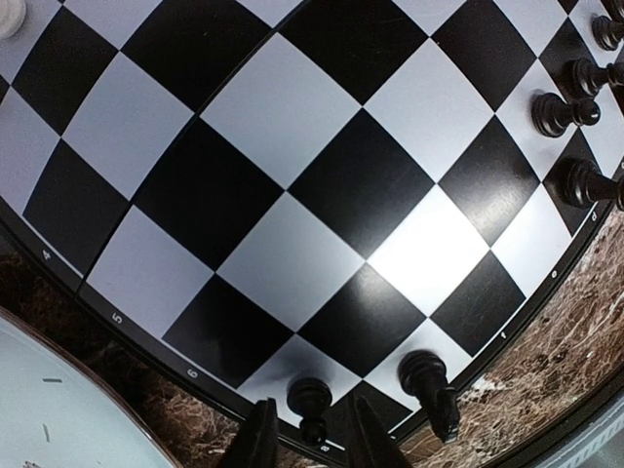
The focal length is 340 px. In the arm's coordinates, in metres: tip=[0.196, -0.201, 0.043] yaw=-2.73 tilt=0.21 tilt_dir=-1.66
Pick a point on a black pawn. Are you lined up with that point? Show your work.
Black pawn: pixel (308, 400)
Going straight down, the gripper lands at: (307, 390)
Gap right in the picture ≈ -0.001 m
Gap up in the picture ≈ -0.004 m
Picture right, in the arm's axes = (cos(yaw), sin(yaw)) = (cos(-2.73), sin(-2.73)) = (-0.916, -0.400)
Picture up, in the arm's axes = (-sin(yaw), cos(yaw)) = (0.400, -0.916)
Move = gap right × picture right + gap up × picture up = -0.001 × (-0.916, -0.400) + (-0.004) × (0.400, -0.916) = (-0.001, 0.004) m
Goal = tip + move = (0.196, -0.201) + (-0.001, 0.004) = (0.195, -0.197) m
Length of the move = √((-0.001)² + 0.004²) = 0.004 m
Lined up (within 0.02 m)? 0.004 < 0.02, so yes
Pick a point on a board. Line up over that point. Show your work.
Board: pixel (287, 190)
Going straight down, the gripper lands at: (307, 390)
Gap right in the picture ≈ -0.005 m
Gap up in the picture ≈ 0.064 m
Picture right, in the arm's axes = (cos(yaw), sin(yaw)) = (cos(-2.73), sin(-2.73)) = (-0.916, -0.400)
Picture up, in the arm's axes = (-sin(yaw), cos(yaw)) = (0.400, -0.916)
Move = gap right × picture right + gap up × picture up = -0.005 × (-0.916, -0.400) + 0.064 × (0.400, -0.916) = (0.030, -0.057) m
Goal = tip + move = (0.196, -0.201) + (0.030, -0.057) = (0.226, -0.258) m
Length of the move = √(0.030² + (-0.057)²) = 0.064 m
Lined up to begin with (within 0.02 m)? 0.064 ≥ 0.02, so no
